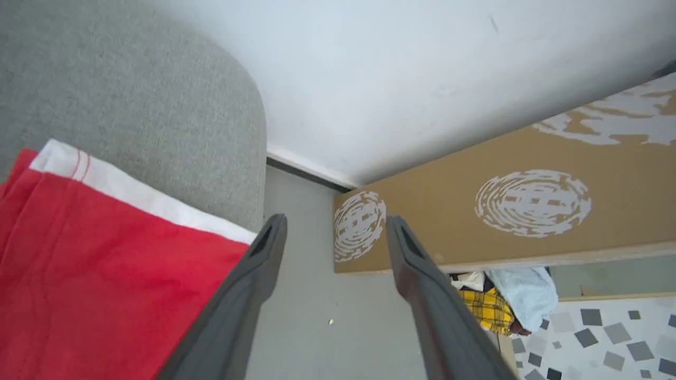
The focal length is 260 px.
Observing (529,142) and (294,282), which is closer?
(529,142)

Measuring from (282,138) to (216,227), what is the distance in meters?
0.449

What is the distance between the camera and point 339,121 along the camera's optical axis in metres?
0.581

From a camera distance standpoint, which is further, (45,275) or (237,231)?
(237,231)

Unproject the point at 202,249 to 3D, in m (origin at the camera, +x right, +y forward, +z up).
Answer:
(-0.102, 0.197, -0.046)

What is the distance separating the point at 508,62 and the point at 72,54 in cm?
57.2

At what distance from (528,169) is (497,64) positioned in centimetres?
18.9

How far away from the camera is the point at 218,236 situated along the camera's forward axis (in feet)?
0.696

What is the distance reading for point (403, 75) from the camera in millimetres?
465

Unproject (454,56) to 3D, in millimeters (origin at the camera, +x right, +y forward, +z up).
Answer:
(197, 429, 222)

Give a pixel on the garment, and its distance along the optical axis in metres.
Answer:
(101, 264), 0.142 metres

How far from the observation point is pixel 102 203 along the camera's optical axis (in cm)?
14.4

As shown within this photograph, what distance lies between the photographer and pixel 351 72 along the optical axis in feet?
1.501

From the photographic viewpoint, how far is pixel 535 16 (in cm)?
36.2

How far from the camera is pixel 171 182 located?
223mm

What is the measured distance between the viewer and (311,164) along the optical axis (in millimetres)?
751

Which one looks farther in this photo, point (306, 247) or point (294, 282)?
point (306, 247)

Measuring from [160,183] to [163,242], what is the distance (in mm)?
66
